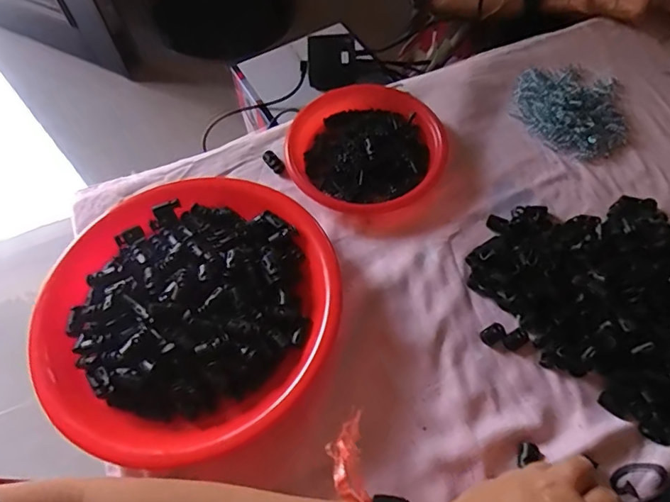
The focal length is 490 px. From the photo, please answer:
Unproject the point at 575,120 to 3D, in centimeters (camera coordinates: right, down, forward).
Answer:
(25.4, -13.8, 52.5)

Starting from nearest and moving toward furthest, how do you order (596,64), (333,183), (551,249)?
(551,249) → (333,183) → (596,64)

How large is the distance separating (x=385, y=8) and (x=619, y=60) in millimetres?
1721

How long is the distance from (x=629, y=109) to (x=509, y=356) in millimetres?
323

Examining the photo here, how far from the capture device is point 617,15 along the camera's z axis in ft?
1.938

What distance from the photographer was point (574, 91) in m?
0.536

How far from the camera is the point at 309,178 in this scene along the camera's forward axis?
51.1 cm

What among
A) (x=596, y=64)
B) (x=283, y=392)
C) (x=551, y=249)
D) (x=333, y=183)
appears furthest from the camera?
(x=596, y=64)

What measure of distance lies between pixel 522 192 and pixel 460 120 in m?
0.105

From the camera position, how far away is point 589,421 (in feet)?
1.275

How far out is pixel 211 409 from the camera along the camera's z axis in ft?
1.267

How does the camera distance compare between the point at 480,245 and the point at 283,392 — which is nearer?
the point at 283,392

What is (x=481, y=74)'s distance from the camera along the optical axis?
0.574 meters

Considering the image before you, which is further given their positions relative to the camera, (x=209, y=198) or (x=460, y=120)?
(x=460, y=120)

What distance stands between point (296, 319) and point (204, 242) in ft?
0.410

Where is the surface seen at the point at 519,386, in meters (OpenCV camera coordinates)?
(0.152, 0.112, 0.409)

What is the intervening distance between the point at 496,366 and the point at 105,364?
32.1cm

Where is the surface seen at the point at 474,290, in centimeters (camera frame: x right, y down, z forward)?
(12.6, 3.6, 44.8)

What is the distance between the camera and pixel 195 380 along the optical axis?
382 mm

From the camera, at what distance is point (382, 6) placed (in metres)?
2.094

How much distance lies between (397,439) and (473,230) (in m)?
0.209

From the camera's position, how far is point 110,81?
1432mm

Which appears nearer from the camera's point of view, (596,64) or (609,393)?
(609,393)
